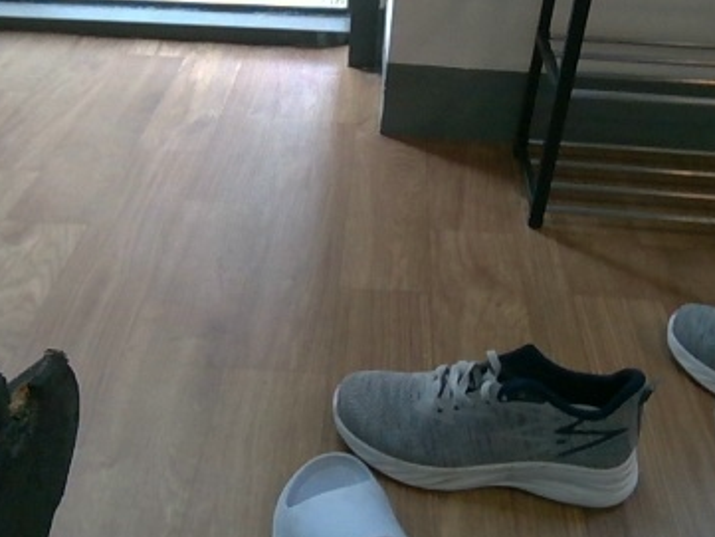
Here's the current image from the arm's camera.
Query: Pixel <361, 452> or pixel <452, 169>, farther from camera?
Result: pixel <452, 169>
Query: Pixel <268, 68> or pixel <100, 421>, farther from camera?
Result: pixel <268, 68>
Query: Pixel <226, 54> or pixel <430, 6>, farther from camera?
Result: pixel <226, 54>
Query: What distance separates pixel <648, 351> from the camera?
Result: 0.822 m
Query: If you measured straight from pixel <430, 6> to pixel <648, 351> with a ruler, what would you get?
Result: 0.575 m
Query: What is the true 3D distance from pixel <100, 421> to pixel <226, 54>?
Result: 0.909 m
